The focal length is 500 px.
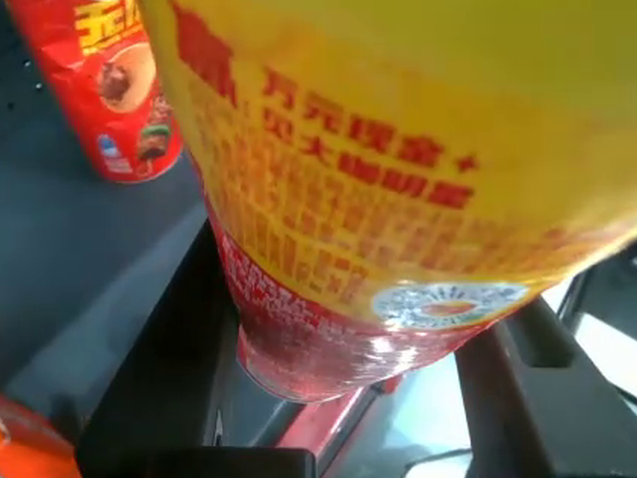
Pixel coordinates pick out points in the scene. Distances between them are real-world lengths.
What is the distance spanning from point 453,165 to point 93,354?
0.914ft

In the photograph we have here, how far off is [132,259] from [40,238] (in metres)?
0.06

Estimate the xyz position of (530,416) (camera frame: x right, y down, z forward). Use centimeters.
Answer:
(2.9, 2.5, 6.9)

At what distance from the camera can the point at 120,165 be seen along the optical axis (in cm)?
31.6

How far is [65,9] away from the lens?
233mm

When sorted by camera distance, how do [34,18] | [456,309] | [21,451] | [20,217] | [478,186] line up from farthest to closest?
[20,217] → [34,18] → [21,451] → [456,309] → [478,186]

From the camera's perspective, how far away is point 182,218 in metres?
0.33

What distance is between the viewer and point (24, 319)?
0.914 feet

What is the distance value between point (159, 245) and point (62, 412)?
111 mm

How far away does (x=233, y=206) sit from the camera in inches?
2.20

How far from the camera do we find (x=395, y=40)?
0.03 meters

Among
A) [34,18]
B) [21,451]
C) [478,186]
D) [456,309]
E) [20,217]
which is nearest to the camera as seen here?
[478,186]

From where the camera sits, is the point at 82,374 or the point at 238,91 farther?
the point at 82,374

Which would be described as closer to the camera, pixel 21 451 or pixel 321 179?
pixel 321 179

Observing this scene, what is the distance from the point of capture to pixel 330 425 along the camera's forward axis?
26.8 cm

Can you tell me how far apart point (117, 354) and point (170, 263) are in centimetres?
6.3

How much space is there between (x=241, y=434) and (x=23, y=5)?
0.23 metres

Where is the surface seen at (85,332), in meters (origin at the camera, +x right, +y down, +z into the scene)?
(-0.133, 0.053, 0.278)

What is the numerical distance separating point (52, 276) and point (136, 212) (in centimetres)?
6.6

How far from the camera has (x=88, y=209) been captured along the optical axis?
326 millimetres

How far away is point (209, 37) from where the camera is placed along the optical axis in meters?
0.04

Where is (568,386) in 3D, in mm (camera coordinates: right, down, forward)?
(36, 21, 73)

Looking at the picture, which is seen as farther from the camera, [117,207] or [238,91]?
[117,207]
